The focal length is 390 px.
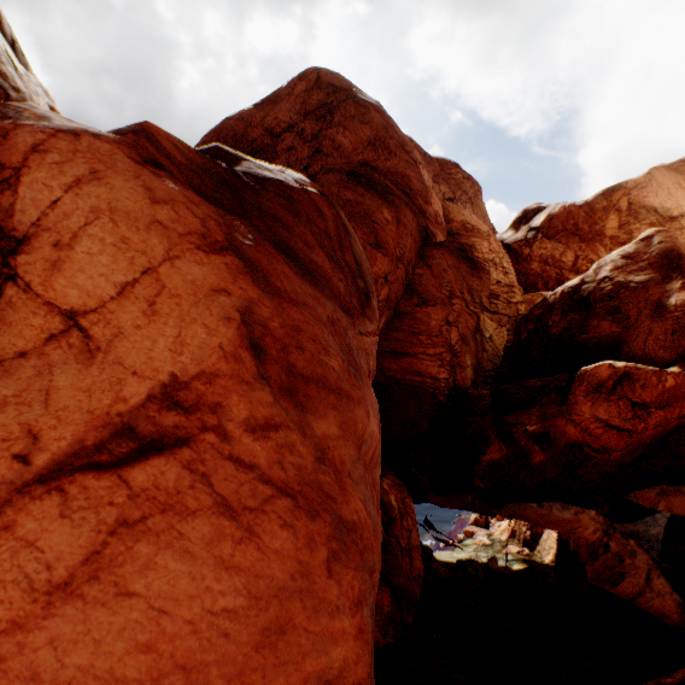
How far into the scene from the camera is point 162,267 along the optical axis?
24.6ft

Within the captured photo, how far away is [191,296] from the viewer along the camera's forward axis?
7.47 m

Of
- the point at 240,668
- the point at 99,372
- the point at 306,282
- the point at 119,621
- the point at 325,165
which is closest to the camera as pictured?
the point at 119,621

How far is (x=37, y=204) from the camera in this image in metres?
7.11

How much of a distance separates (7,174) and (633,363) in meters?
19.4

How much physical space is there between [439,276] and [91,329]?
19161 millimetres

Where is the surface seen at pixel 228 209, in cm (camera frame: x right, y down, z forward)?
(-299, -350, 1036)

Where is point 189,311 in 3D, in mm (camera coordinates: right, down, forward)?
(-2835, -568, 7303)

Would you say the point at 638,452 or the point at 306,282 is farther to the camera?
the point at 638,452

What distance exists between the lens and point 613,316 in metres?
17.1

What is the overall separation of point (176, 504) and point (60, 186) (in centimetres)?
614

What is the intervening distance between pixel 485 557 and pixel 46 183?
5081 centimetres

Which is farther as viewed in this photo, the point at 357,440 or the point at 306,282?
the point at 306,282

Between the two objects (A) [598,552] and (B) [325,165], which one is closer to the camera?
(A) [598,552]

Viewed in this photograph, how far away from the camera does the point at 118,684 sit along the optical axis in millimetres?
4836

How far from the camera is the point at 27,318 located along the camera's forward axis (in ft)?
21.2

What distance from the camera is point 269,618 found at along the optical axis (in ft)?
19.7

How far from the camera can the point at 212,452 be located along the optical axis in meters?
6.58

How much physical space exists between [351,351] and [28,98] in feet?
52.3

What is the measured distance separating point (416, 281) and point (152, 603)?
63.9 ft

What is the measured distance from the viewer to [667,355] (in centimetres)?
1480

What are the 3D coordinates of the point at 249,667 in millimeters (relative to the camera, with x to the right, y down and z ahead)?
(-1381, 4815, 5641)

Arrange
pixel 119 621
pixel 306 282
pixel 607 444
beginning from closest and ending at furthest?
pixel 119 621 < pixel 306 282 < pixel 607 444
